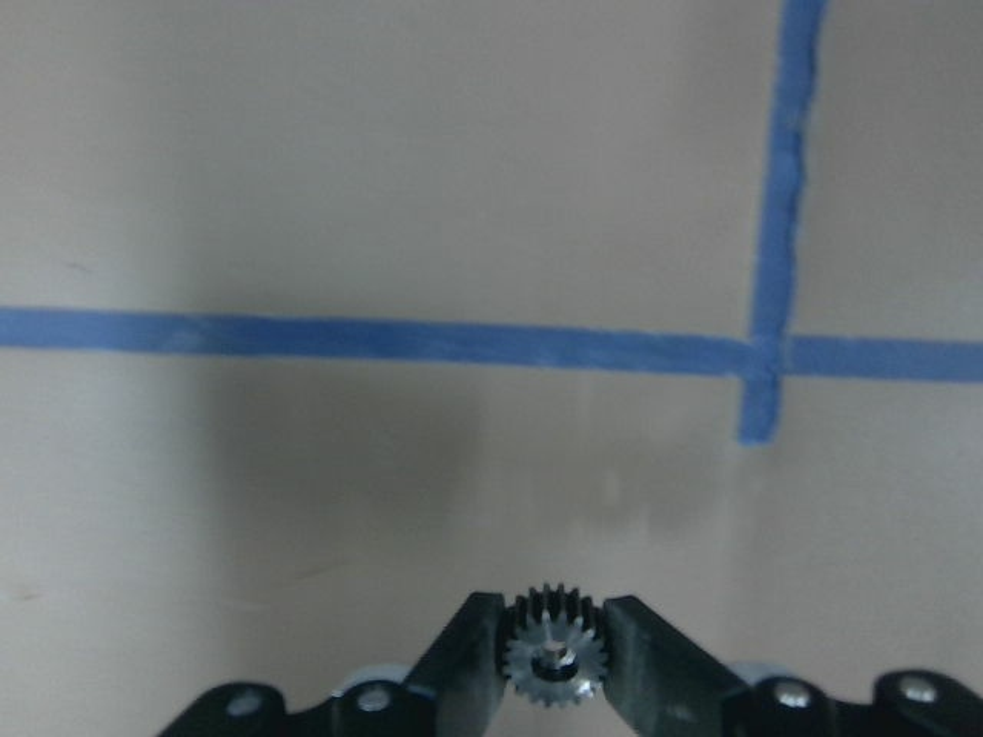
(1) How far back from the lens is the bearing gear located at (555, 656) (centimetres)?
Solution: Its depth is about 14.0 cm.
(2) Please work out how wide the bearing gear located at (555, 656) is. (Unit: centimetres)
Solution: That'd be about 1.9 cm.
